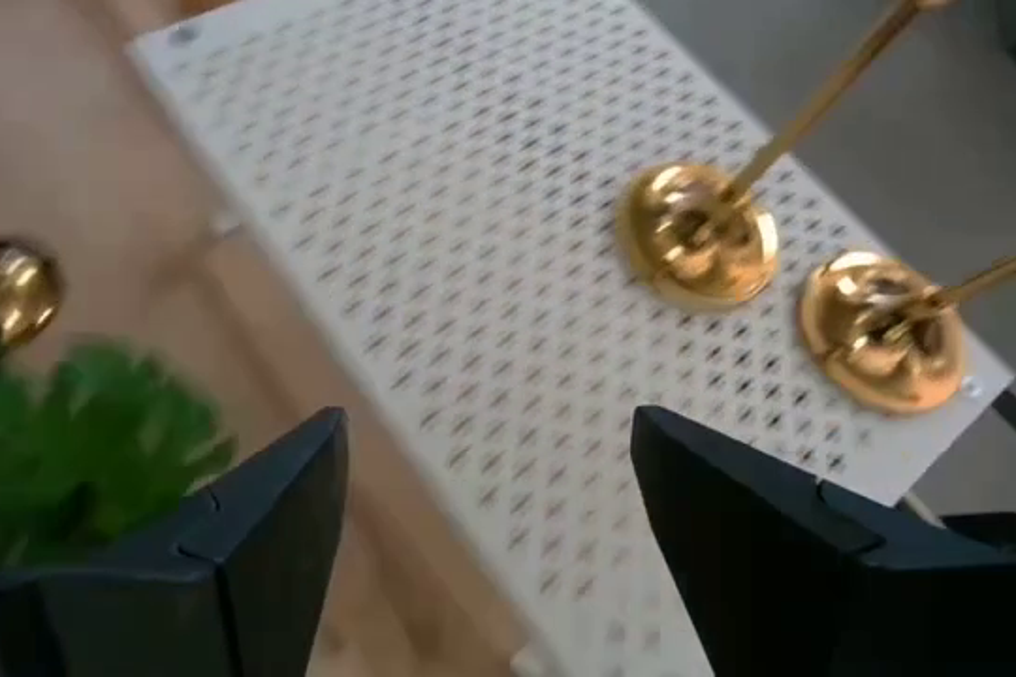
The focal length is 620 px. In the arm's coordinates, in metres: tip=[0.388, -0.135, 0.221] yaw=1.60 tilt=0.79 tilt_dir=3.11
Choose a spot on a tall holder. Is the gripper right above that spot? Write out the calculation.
Tall holder: pixel (883, 326)
Spot straight below the gripper: (459, 521)
Error right in the image: about 0.156 m
Error up in the image: about 0.070 m
Image right, in the arm's axes = (cos(yaw), sin(yaw)) = (cos(1.60), sin(1.60)) = (-0.029, 1.000)
Image up, in the arm's axes = (-sin(yaw), cos(yaw)) = (-1.000, -0.029)
Move = error right * image right + error up * image up = 0.156 * (-0.029, 1.000) + 0.070 * (-1.000, -0.029) = (-0.075, 0.154) m
New position = tip + move = (0.388, -0.135) + (-0.075, 0.154) = (0.313, 0.019) m
Length of the move = sqrt((-0.075)^2 + 0.154^2) = 0.171 m
Lined up (within 0.02 m)? 0.171 >= 0.02, so no
